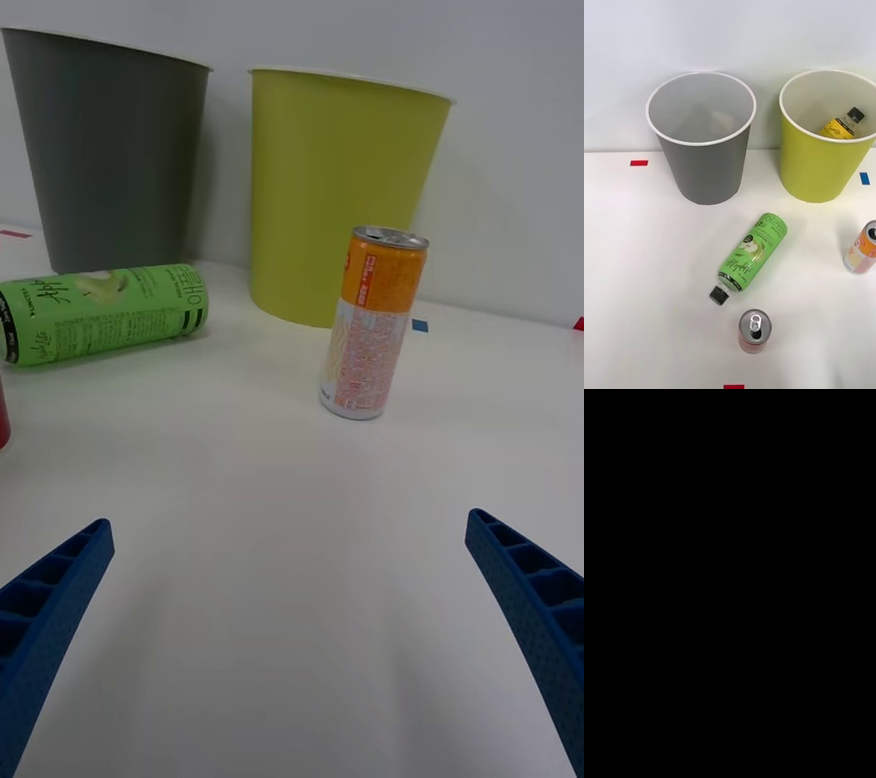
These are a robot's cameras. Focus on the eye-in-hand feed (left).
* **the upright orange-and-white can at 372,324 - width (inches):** 2.0
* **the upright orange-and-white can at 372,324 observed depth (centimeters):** 32.1
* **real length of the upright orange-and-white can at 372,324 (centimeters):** 13.7
